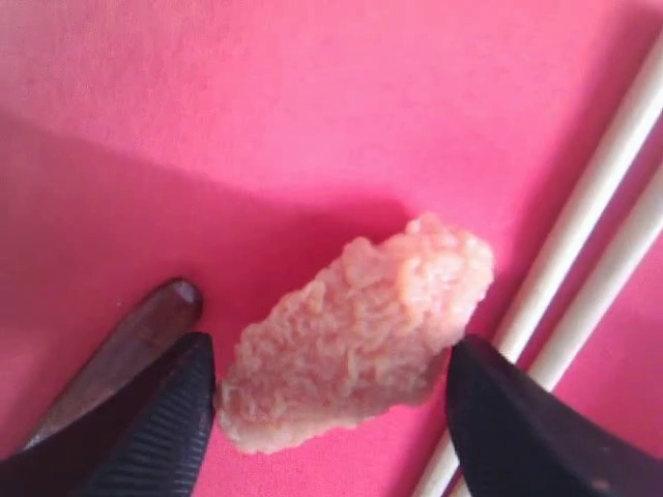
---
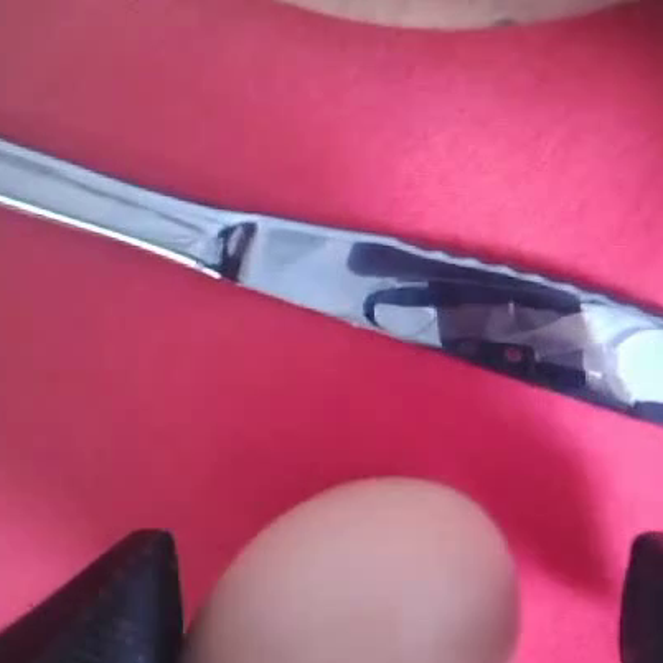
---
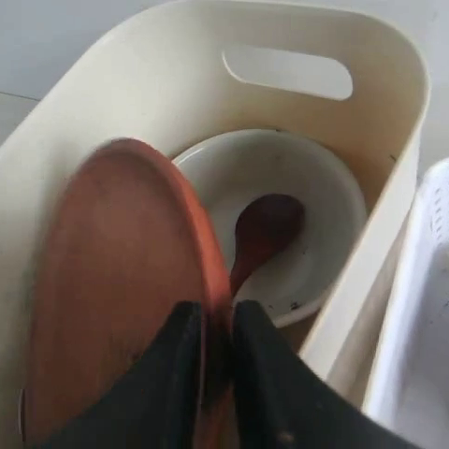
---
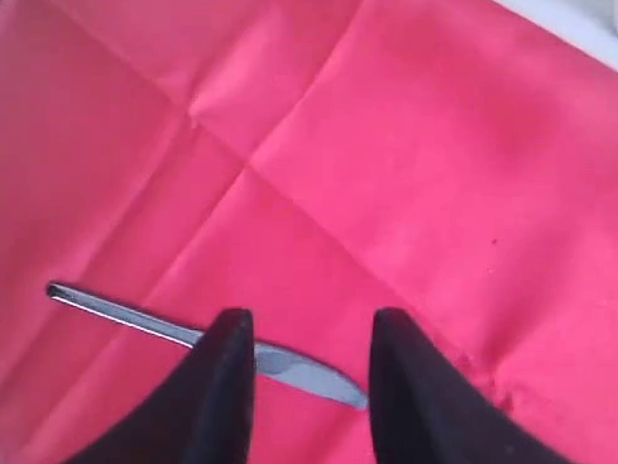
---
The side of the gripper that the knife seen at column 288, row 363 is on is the left.
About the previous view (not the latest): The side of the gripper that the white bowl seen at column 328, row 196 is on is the right.
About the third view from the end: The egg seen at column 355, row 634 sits 20 millimetres from the gripper's fingertips.
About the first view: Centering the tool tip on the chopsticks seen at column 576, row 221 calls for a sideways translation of 52 millimetres right.
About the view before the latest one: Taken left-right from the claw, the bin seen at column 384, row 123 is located 80 millimetres right.
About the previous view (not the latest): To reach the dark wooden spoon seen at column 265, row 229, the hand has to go right.
